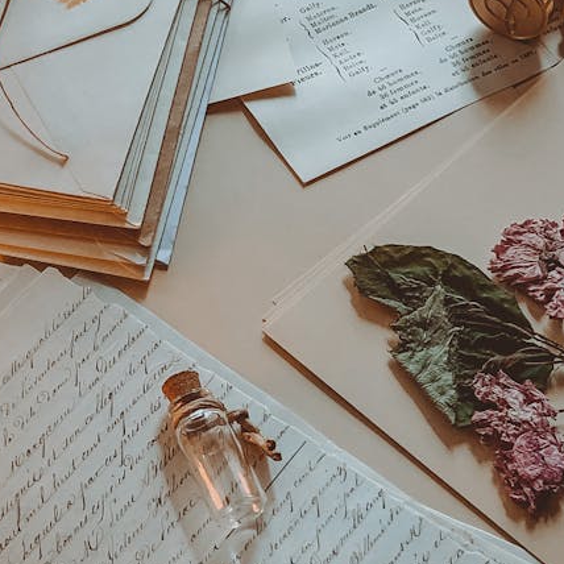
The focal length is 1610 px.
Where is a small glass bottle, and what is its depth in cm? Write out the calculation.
Position in the image: (214, 452)
Edge pixels: (175, 373), (249, 527)
Size in pixels = sqrt((249 - 175)**2 + (527 - 373)**2) = 171 px
Real size ~ 4.9 cm
Distance = focal length * real size / size in pixels = 1610 * 4.9 / 171 = 46.1 cm
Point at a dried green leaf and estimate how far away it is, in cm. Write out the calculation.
Position in the image: (451, 322)
Edge pixels: (364, 253), (546, 385)
Size in pixels = sqrt((546 - 364)**2 + (385 - 253)**2) = 225 px
Real size ~ 6.7 cm
Distance = focal length * real size / size in pixels = 1610 * 6.7 / 225 = 47.9 cm
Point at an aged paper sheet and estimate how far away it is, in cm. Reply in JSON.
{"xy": [119, 563], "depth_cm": 45.7}
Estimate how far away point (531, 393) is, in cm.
46.7
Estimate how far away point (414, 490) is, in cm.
46.7
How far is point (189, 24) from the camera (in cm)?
53.5
